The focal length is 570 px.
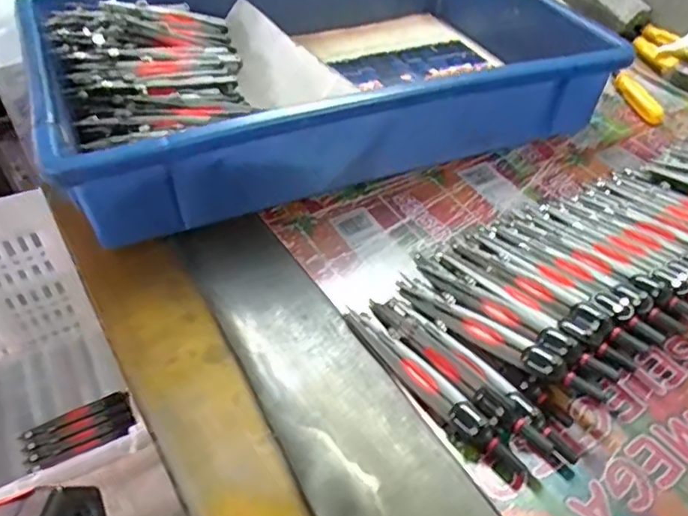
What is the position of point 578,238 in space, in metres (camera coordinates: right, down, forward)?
(0.151, -0.013, 0.361)

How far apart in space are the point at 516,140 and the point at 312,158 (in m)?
0.17

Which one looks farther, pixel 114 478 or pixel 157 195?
pixel 114 478

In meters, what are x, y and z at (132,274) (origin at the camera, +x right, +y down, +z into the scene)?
(-0.128, 0.010, 0.354)

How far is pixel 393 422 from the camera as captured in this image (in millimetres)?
286

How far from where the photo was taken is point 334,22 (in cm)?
63.0

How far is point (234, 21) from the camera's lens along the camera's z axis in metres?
0.52

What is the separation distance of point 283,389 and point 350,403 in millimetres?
35

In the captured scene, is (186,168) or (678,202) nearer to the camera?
(186,168)

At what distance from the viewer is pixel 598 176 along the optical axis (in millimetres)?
430

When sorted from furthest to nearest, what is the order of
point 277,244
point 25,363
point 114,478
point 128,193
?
point 25,363
point 114,478
point 277,244
point 128,193

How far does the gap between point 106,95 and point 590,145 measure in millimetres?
375

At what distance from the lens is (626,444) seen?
276 millimetres

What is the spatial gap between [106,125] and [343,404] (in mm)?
253

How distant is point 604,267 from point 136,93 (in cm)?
33.3

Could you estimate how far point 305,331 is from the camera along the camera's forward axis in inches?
12.86

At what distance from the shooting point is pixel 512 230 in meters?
0.37

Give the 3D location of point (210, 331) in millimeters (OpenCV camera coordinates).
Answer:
(-75, 41, 325)

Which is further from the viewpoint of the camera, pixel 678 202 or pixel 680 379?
pixel 678 202

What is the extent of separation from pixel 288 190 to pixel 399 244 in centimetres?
9.2

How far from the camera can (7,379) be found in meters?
0.70

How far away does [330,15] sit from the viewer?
2.037ft

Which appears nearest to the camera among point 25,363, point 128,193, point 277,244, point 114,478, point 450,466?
point 450,466
